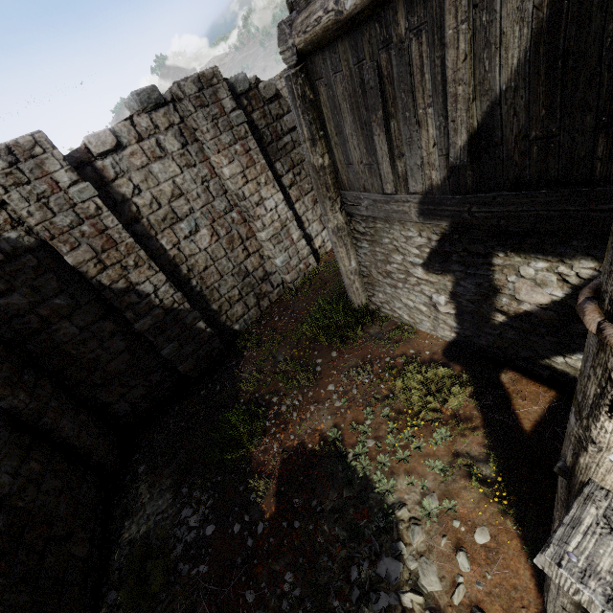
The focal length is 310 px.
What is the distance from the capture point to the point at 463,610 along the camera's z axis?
10.1 feet

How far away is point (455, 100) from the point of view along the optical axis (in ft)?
10.1

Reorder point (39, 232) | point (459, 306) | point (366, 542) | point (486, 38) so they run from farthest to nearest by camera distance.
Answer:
point (39, 232)
point (459, 306)
point (366, 542)
point (486, 38)

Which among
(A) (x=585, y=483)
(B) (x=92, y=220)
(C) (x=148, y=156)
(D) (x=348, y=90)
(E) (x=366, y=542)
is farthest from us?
(C) (x=148, y=156)

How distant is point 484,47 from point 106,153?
23.9ft

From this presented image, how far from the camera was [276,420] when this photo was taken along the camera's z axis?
244 inches

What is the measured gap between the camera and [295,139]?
9906 mm

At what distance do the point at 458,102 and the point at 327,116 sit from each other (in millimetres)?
2427

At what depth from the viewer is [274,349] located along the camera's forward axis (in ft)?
26.0

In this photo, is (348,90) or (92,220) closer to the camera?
(348,90)

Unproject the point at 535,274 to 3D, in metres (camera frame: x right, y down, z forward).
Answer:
(2.62, -0.37, 3.50)

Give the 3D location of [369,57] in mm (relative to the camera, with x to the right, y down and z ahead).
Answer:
(760, -3011, 3713)

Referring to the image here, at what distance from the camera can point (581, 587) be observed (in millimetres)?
1177

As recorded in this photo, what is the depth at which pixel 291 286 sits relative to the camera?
10.4 m

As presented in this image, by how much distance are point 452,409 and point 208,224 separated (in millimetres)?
7348

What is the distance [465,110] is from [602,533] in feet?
11.2

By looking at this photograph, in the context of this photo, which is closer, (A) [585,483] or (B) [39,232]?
(A) [585,483]

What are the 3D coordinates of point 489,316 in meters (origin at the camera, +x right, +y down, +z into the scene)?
(2.67, 0.15, 4.46)

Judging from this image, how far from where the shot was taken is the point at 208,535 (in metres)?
4.91

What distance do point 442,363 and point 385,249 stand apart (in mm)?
2268

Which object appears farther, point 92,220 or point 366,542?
point 92,220

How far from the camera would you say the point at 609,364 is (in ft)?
3.44

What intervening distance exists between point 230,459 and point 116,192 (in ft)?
20.8
